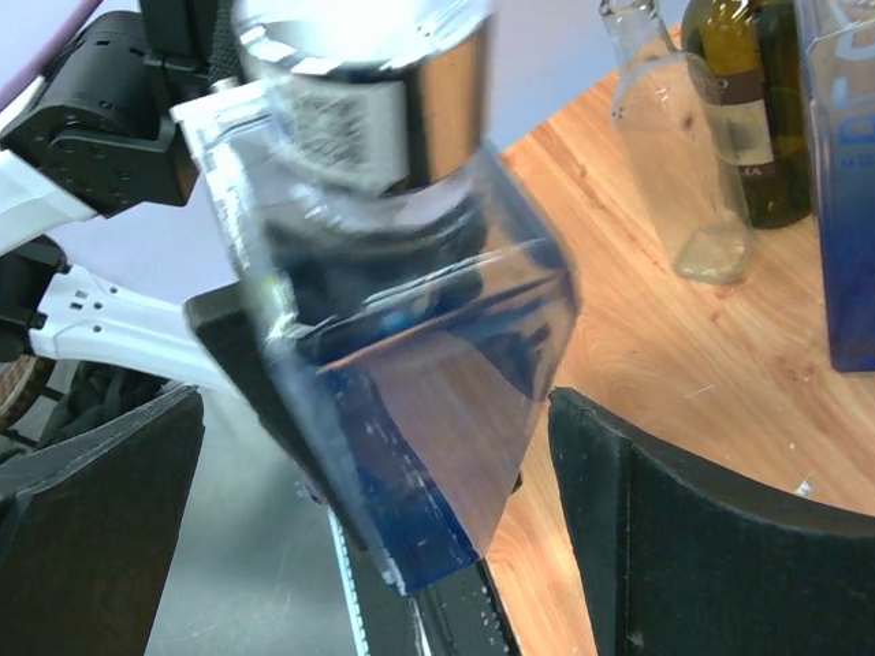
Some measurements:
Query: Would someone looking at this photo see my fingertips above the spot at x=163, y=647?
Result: Yes
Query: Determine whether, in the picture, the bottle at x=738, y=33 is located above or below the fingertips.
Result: Above
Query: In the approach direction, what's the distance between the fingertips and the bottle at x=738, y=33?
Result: Roughly 27.7 cm
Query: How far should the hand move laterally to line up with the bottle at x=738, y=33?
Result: 20.9 cm right
